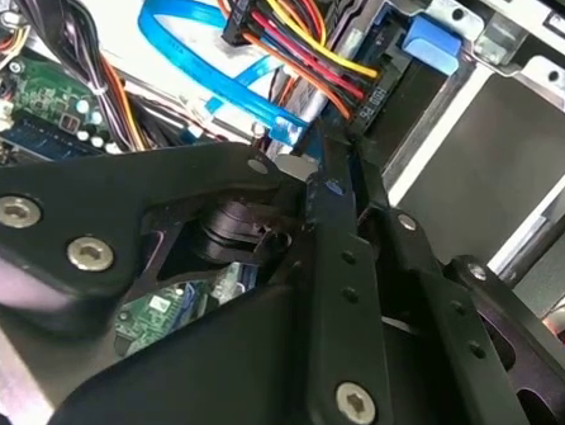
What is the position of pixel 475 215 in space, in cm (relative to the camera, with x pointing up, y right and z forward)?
(-0.1, 8.7, 22.2)

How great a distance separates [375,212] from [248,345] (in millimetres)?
68

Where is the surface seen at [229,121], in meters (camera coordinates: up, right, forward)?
(0.052, -0.030, 0.287)

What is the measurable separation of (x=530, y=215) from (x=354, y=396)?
0.122 metres

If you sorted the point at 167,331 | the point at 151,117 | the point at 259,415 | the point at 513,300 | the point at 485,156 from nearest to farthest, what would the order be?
1. the point at 259,415
2. the point at 513,300
3. the point at 485,156
4. the point at 151,117
5. the point at 167,331

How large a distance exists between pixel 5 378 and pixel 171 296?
0.314 meters

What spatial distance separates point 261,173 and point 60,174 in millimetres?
45

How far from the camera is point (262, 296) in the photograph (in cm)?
8.3

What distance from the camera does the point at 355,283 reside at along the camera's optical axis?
84 millimetres

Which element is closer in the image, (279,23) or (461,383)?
(461,383)

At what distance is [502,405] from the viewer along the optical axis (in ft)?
0.241

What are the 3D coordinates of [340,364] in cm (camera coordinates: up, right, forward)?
(-2.0, 0.8, 6.8)

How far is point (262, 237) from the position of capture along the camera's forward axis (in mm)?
114

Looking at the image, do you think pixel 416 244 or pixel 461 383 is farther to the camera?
pixel 416 244

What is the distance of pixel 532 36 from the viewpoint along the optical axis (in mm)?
141

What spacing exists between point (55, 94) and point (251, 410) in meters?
0.288

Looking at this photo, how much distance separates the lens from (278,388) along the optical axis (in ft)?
0.227

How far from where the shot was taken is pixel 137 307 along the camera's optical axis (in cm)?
38.3

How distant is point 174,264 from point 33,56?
251 mm

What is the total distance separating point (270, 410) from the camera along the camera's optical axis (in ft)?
0.216

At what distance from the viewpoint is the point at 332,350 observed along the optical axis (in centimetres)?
6.9

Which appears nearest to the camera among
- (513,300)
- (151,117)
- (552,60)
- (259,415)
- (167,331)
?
(259,415)

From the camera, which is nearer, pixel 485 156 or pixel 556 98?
pixel 556 98
